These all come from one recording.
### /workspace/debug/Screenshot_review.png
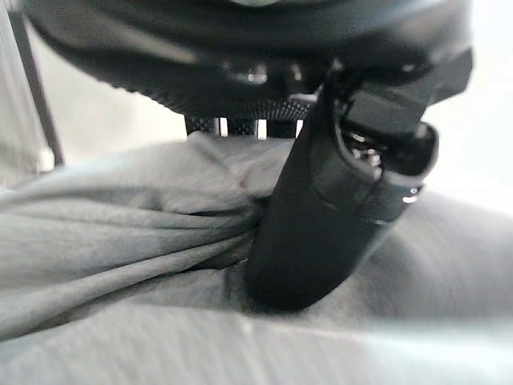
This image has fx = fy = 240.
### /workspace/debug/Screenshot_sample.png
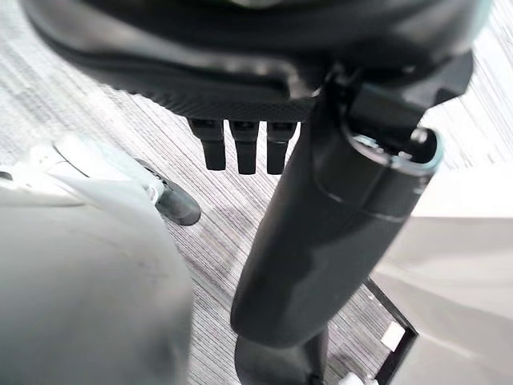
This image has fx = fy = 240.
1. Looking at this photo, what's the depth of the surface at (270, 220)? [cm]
Roughly 6.7 cm.
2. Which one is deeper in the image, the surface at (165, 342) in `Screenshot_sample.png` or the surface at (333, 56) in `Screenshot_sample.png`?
The surface at (165, 342) in `Screenshot_sample.png` is more distant.
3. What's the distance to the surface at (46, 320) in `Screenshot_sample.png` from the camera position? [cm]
It's about 6.1 cm away.
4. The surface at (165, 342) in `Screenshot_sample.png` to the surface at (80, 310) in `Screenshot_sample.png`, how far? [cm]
7.4 cm or so.
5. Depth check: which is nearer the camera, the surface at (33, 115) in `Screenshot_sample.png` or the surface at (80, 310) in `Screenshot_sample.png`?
The surface at (80, 310) in `Screenshot_sample.png`.
